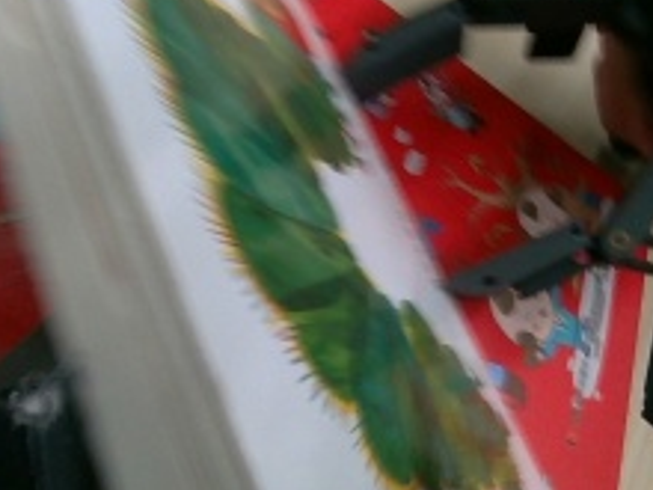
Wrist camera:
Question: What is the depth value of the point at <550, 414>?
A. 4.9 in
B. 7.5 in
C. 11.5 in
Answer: B

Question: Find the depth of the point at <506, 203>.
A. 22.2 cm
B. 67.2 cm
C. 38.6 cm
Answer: A

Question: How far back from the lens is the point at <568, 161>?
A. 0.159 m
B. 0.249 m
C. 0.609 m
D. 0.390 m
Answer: B

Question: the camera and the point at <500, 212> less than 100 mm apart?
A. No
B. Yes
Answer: A

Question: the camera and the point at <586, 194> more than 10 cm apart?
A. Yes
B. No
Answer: A

